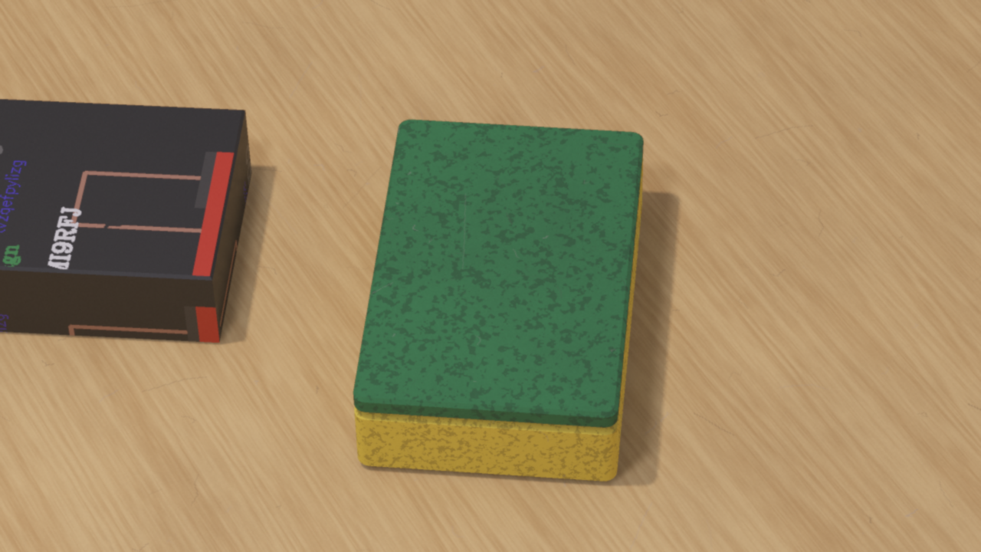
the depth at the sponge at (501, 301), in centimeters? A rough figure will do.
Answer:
88
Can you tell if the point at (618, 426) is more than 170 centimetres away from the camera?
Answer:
No
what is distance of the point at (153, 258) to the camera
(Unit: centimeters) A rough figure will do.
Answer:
89
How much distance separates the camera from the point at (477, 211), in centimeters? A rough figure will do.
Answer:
90
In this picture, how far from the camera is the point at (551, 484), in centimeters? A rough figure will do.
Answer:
87
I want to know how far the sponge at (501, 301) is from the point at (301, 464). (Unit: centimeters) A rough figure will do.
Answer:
7
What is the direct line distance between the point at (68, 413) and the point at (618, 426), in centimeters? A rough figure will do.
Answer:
15
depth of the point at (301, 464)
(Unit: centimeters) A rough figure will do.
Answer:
87
